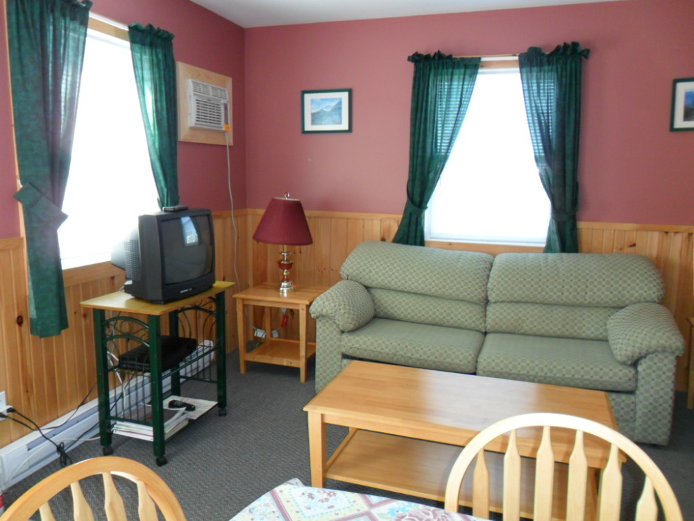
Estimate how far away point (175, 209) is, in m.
2.772
